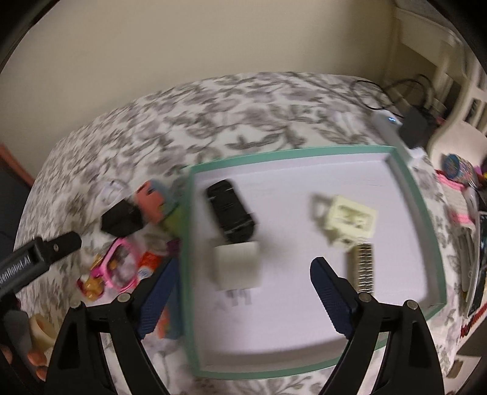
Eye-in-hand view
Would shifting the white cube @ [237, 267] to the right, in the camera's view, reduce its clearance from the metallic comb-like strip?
yes
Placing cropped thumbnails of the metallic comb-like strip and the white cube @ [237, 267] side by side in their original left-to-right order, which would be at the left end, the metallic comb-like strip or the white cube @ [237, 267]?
the white cube
